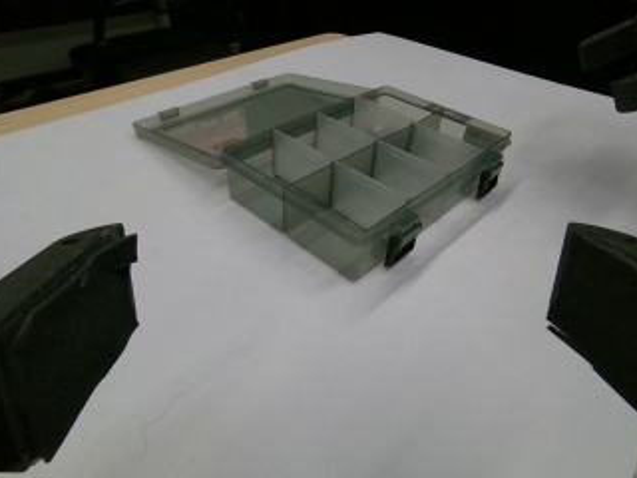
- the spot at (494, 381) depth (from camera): 221 millimeters.
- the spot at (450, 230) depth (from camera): 317 millimeters.
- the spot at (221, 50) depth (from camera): 1243 millimeters.
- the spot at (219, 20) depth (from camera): 1446 millimeters.
